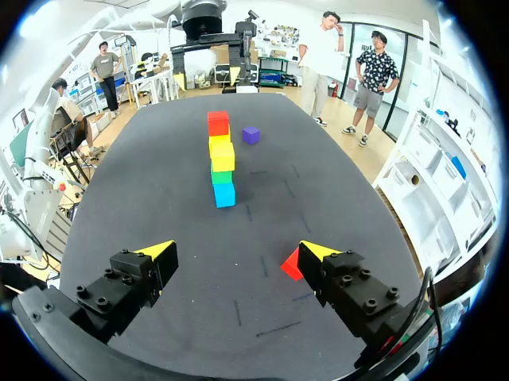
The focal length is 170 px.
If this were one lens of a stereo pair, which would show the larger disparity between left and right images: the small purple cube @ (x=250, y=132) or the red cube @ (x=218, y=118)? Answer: The red cube.
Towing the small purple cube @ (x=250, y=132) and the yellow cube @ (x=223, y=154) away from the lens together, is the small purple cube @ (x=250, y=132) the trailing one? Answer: No.
